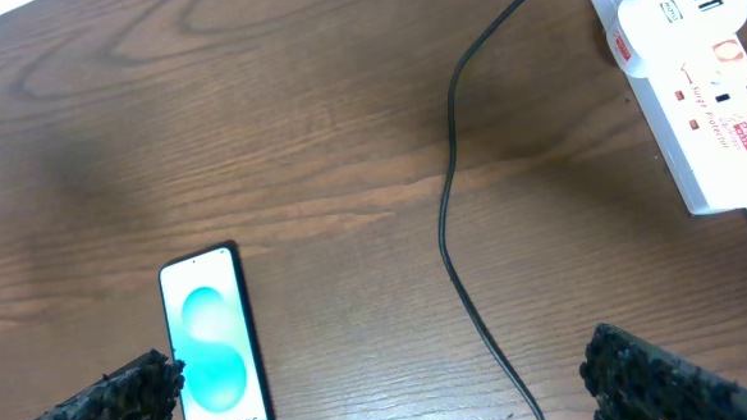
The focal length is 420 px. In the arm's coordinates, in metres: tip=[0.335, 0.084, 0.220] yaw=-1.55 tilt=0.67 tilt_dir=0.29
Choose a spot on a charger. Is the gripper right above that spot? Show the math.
Charger: at (678, 50)
Spot straight below the gripper: (427, 335)
Error right in the image ≈ 0.166 m
Error up in the image ≈ 0.177 m
Image right, in the arm's axes = (cos(yaw), sin(yaw)) = (cos(-1.55), sin(-1.55)) = (0.021, -1.000)
Image up, in the arm's axes = (-sin(yaw), cos(yaw)) = (1.000, 0.021)
Move = error right * image right + error up * image up = 0.166 * (0.021, -1.000) + 0.177 * (1.000, 0.021) = (0.180, -0.162) m
Target = tip + move = (0.335, 0.084) + (0.180, -0.162) = (0.515, -0.078) m
Distance to move = sqrt(0.180^2 + (-0.162)^2) = 0.242 m
Lined up (within 0.02 m)? 0.242 >= 0.02, so no
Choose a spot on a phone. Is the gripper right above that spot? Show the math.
Phone: at (211, 334)
Spot straight below the gripper: (427, 335)
Error right in the image ≈ -0.175 m
Error up in the image ≈ -0.002 m
Image right, in the arm's axes = (cos(yaw), sin(yaw)) = (cos(-1.55), sin(-1.55)) = (0.021, -1.000)
Image up, in the arm's axes = (-sin(yaw), cos(yaw)) = (1.000, 0.021)
Move = error right * image right + error up * image up = -0.175 * (0.021, -1.000) + (-0.002) * (1.000, 0.021) = (-0.006, 0.175) m
Target = tip + move = (0.335, 0.084) + (-0.006, 0.175) = (0.329, 0.259) m
Distance to move = sqrt((-0.006)^2 + 0.175^2) = 0.175 m
Lined up (within 0.02 m)? 0.175 >= 0.02, so no
